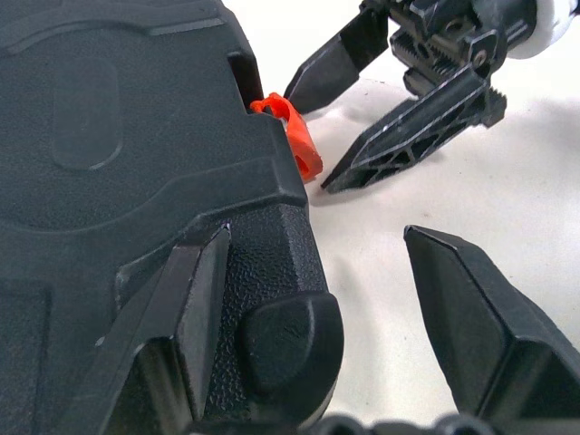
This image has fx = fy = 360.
[request] If you measured straight from the surface at 534,178 to the surface at 488,25 with a ruler, what would you get in cm?
[reply] 8.9 centimeters
[request] Estimate the camera's range to the surface at 370,377. Report lengths in cm.
[reply] 12.7 centimeters
[request] Between the surface at 370,377 and the surface at 171,285, how far is it in cm?
[reply] 8.9 centimeters
[request] I need the depth offset of the surface at 69,44 relative to the surface at 35,241, please. Report lengths in cm.
[reply] 4.6 centimeters
[request] Verify: the surface at 534,178 has smaller depth from the camera than the surface at 488,25. Yes or no?
[reply] no
[request] Work out how far the surface at 171,285 is from the camera's viewpoint. Report lengths in cm.
[reply] 7.0 centimeters
[request] is the camera less than 16 centimeters away from the surface at 259,272
Yes or no?
[reply] yes
[request] distance from the surface at 35,241 to the surface at 69,44 in cm?
[reply] 9.6 centimeters
